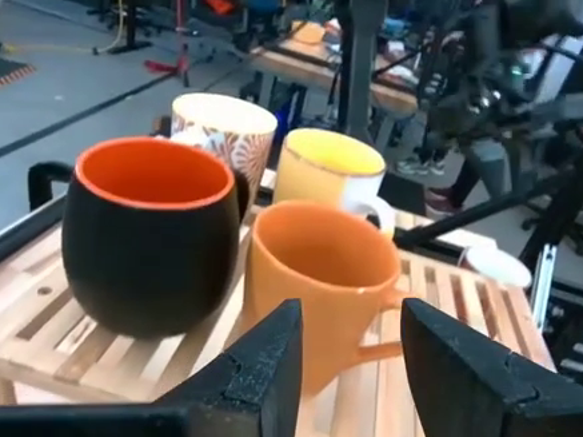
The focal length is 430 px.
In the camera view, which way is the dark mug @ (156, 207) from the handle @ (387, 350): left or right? Left
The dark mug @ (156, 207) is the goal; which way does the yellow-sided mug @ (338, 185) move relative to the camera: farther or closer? Closer
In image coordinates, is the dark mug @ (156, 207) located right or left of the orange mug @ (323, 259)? Left
